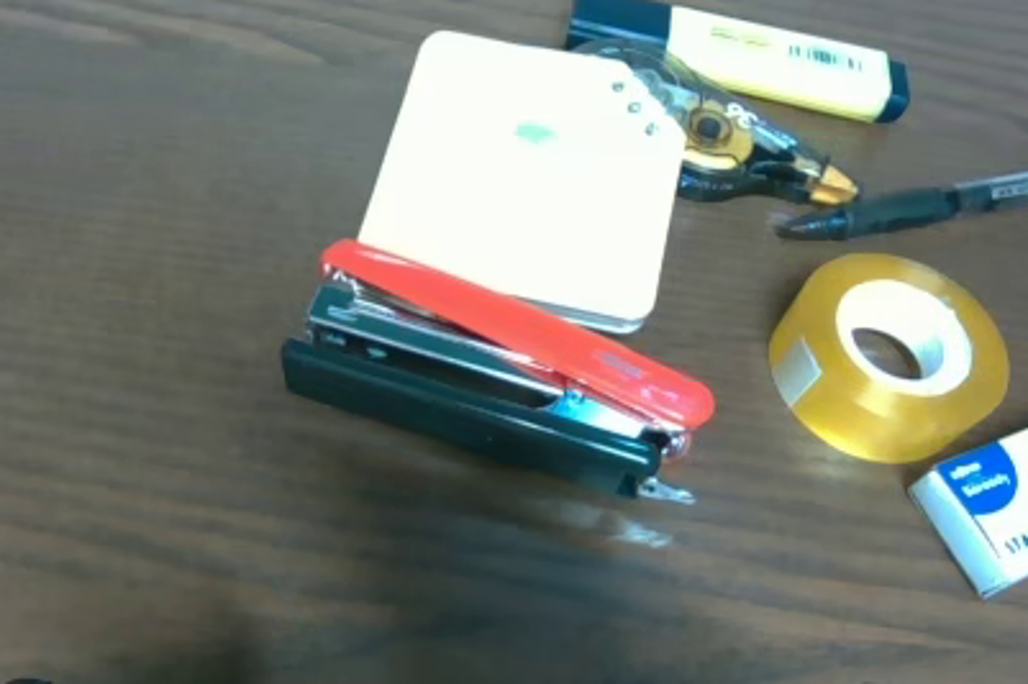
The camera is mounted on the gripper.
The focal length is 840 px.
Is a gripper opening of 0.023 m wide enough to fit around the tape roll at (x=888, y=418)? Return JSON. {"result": false}
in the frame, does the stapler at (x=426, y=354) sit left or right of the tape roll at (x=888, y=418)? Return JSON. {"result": "left"}
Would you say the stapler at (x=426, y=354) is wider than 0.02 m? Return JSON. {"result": true}
